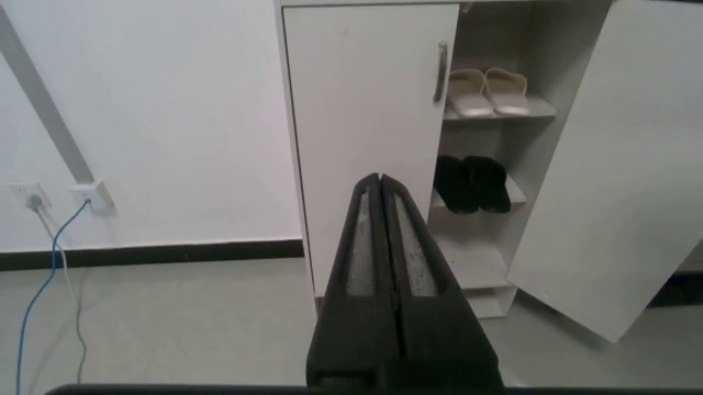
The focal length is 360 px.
**What is the distance between point (x=122, y=330) and the closed door at (x=368, y=121), measured point to point?**
965 mm.

**Point (x=200, y=249) vs point (x=577, y=143), which is nearer the lens?**
Point (x=577, y=143).

**Estimate the distance between the camera and point (x=200, y=247).**
1190 mm.

**Which is at a greater distance from the camera, the closed door at (x=368, y=121) or point (x=122, y=330)?**
Point (x=122, y=330).

**Please estimate how far point (x=200, y=247) lies from point (x=669, y=140).**
1222 mm.

**Please determine whether point (x=669, y=140) is closer to the camera than point (x=617, y=314). Answer yes or no.**
Yes.

